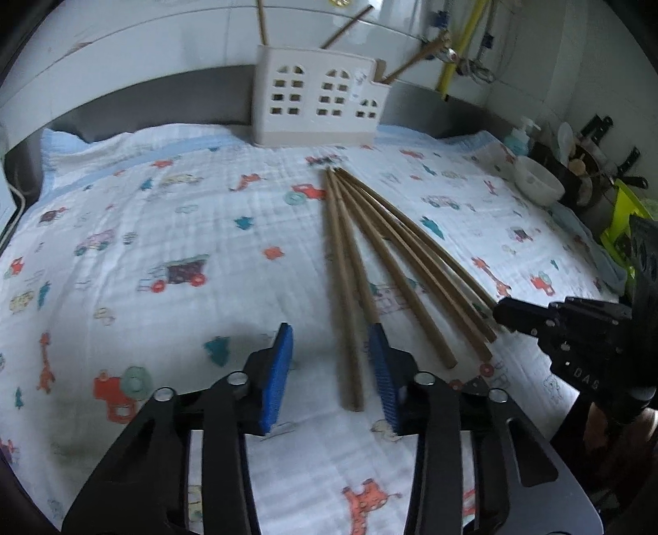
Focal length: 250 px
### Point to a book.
There isn't a book in this view.

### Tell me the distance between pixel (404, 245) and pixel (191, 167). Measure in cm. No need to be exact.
25cm

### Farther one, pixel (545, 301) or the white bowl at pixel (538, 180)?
the white bowl at pixel (538, 180)

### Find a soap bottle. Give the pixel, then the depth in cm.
(520, 134), 40cm

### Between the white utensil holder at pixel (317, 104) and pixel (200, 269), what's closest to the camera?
pixel (200, 269)

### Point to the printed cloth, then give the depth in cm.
(163, 230), 18cm

